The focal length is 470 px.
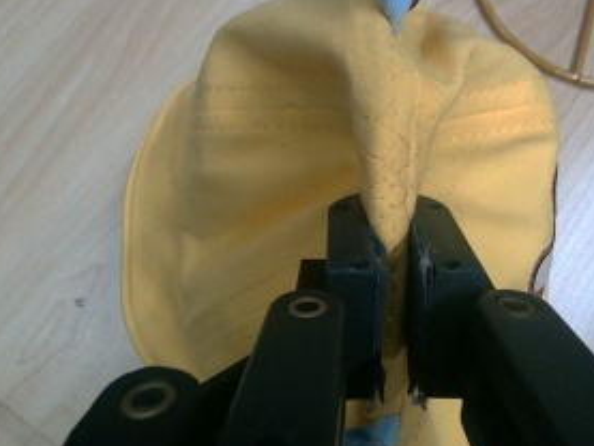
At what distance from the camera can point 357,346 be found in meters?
0.081

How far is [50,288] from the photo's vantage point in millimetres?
254

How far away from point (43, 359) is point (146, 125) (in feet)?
0.434

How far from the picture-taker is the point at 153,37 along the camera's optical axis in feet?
0.907

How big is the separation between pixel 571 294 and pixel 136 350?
0.226 m

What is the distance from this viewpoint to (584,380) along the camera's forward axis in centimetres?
5.3

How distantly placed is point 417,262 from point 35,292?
0.234 metres

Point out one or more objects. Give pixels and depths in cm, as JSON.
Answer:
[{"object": "yellow cloth", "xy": [391, 176], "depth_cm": 9.0}]

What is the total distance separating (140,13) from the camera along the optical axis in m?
0.280

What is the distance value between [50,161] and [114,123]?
0.132 feet

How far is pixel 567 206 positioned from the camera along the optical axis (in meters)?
0.239

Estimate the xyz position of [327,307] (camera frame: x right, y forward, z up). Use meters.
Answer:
(0.005, 0.073, -0.013)

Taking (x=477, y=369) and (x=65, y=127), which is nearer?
(x=477, y=369)

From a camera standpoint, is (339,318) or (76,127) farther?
(76,127)

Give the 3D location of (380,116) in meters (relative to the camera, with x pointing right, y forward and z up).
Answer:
(0.016, 0.090, 0.021)

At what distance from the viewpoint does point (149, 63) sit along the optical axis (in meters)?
0.274

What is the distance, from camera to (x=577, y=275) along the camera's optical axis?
23.3 centimetres

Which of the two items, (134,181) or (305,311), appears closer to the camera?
(305,311)
